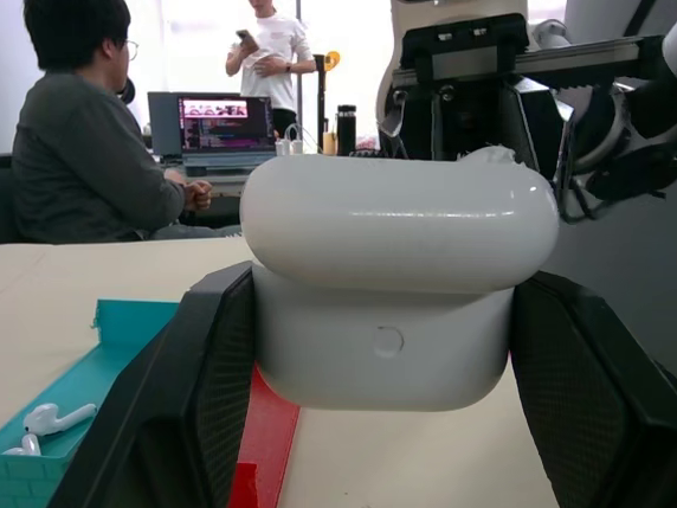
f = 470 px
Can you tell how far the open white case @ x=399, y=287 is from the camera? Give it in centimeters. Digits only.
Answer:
7.8
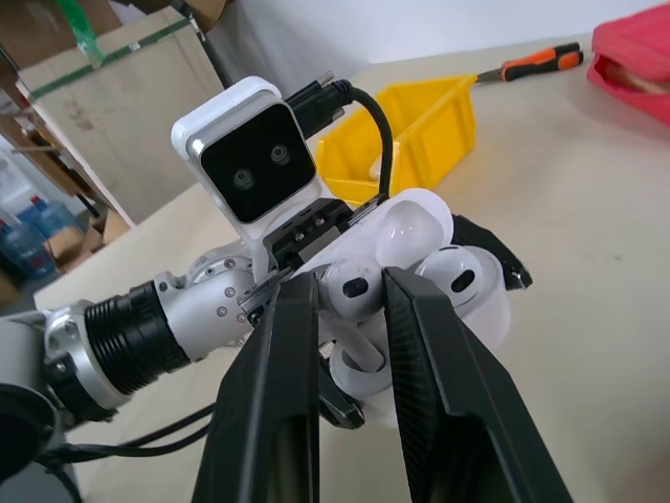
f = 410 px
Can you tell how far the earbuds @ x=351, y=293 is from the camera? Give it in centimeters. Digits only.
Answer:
9.8
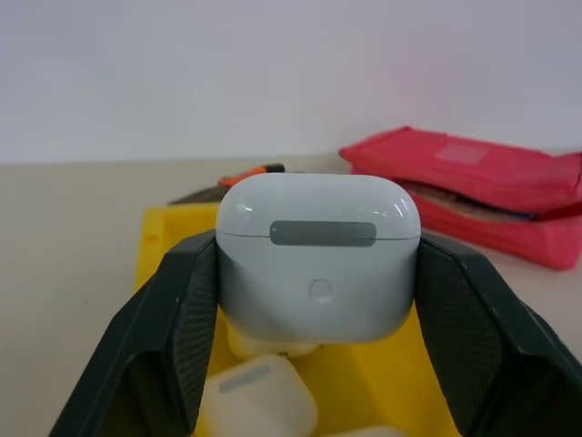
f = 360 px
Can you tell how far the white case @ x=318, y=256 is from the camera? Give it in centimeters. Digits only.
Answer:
8.6
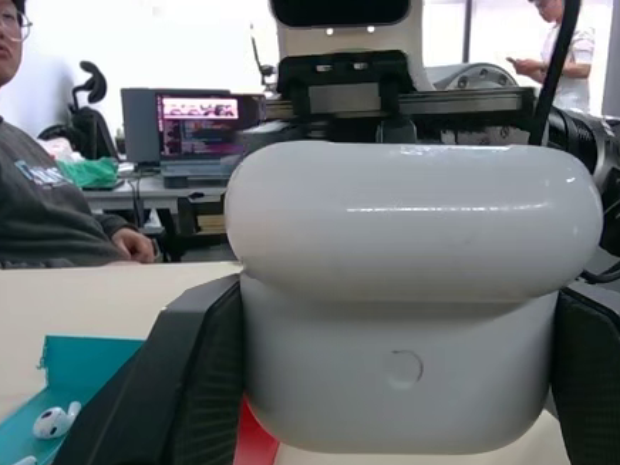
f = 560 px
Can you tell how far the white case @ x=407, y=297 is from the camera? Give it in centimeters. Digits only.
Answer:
7.7
